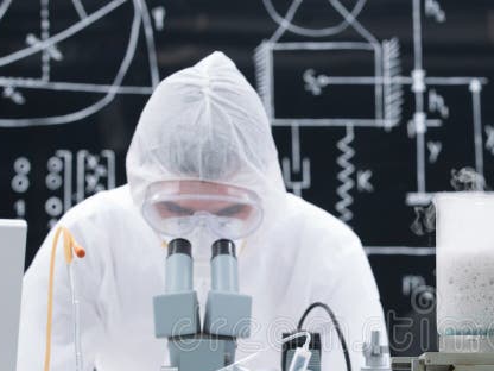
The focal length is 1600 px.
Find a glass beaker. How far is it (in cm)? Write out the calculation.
Position in the image: (487, 270)
Opposite edges: (486, 351), (487, 192)
Span in pixels = sqrt((487 - 486)**2 + (351 - 192)**2) = 159 px
Actual span ~ 14.5 cm
Distance = focal length * actual span / span in pixels = 1600 * 14.5 / 159 = 145.9 cm
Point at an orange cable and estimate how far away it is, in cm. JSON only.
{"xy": [68, 258], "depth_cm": 184.6}
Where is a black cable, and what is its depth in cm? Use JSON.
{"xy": [347, 369], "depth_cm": 181.8}
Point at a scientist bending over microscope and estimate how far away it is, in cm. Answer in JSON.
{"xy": [128, 274], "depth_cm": 224.8}
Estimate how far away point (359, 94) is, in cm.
279.3
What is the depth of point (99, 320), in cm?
224.8
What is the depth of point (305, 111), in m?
2.79
